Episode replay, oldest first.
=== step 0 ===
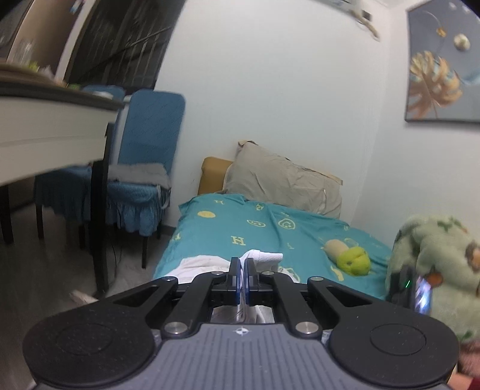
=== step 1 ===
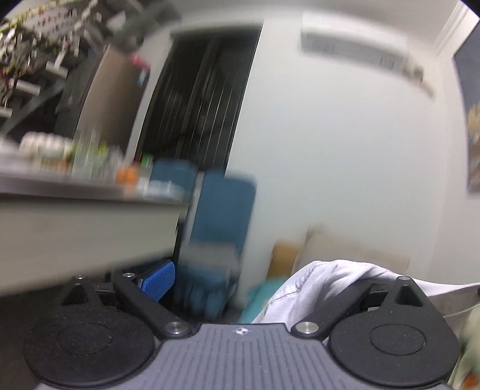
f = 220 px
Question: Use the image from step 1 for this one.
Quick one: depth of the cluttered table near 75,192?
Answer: The camera is 349 millimetres from the cluttered table near 75,192.

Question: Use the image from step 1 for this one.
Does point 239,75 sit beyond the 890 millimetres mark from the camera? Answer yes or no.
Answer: yes

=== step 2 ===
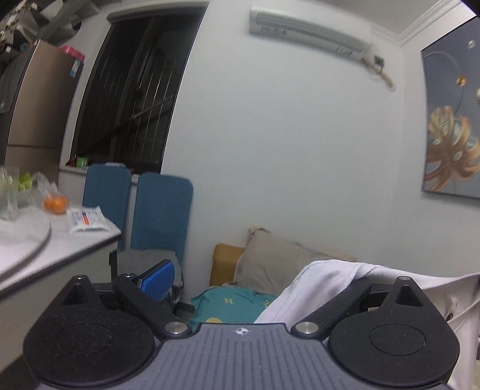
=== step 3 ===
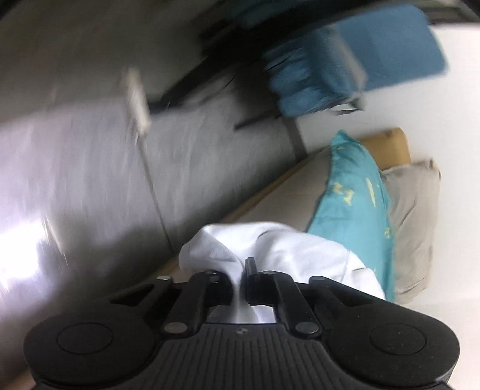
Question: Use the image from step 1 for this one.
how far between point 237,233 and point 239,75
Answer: That's roughly 1186 millimetres.

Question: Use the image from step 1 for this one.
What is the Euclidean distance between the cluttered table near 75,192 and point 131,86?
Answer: Just about 1710 millimetres.

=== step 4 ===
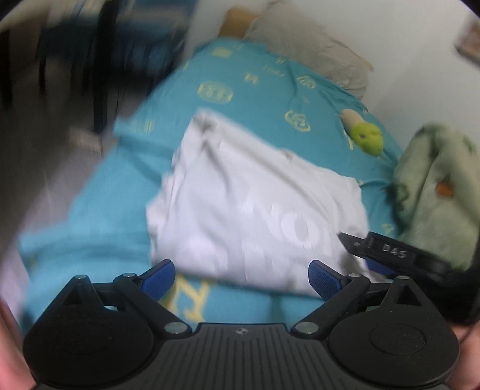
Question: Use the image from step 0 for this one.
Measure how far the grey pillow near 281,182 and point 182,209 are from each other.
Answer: roughly 540 millimetres

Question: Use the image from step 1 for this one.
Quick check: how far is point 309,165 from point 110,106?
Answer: The distance is about 1597 millimetres.

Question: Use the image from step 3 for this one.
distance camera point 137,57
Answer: Close to 466 millimetres.

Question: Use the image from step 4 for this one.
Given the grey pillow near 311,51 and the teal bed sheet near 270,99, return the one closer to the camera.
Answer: The closer one is the teal bed sheet.

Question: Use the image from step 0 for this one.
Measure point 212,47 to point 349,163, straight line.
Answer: Around 1198 millimetres, point to point.

